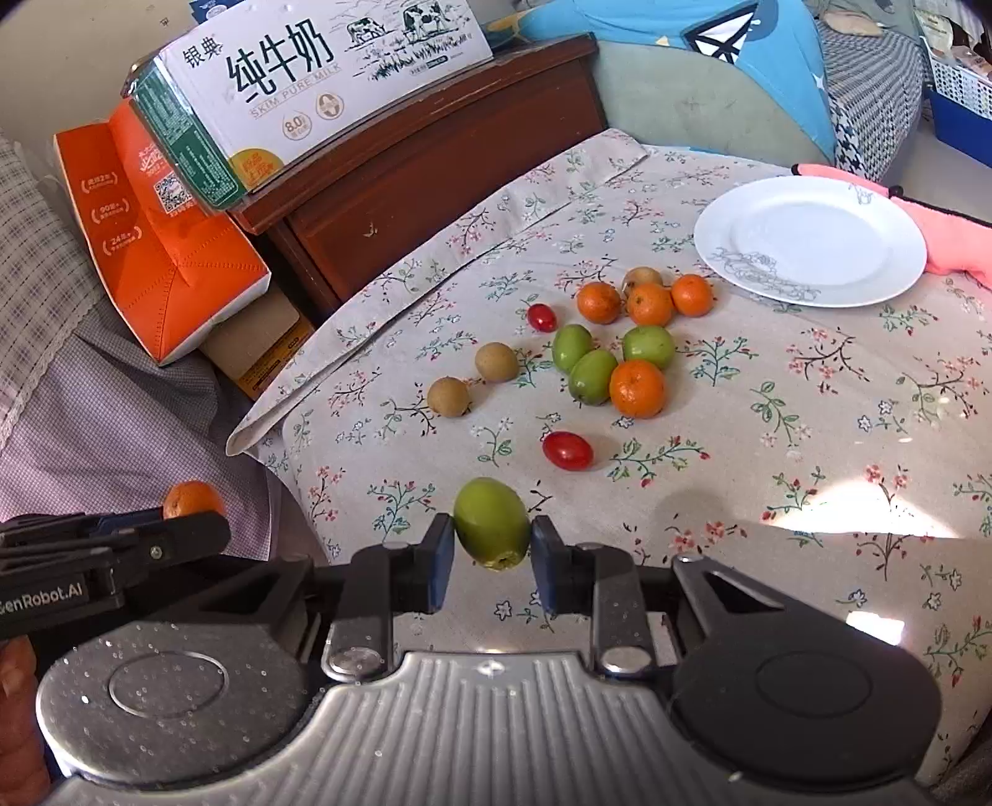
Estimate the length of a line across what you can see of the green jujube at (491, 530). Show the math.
True span ~ 2.9 cm
Edge pixels: (491, 478), (491, 568)
Span in the image = 568 - 478 = 90 px
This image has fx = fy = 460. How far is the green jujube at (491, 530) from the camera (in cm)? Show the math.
Distance from the camera = focal length * true span / span in the image = 460 * 2.9 / 90 = 14.8 cm
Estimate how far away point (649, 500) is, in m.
0.23
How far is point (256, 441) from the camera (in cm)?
41.2
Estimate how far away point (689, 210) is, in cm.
39.7
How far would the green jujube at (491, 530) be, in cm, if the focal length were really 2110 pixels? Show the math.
Distance from the camera = focal length * true span / span in the image = 2110 * 2.9 / 90 = 68.0 cm
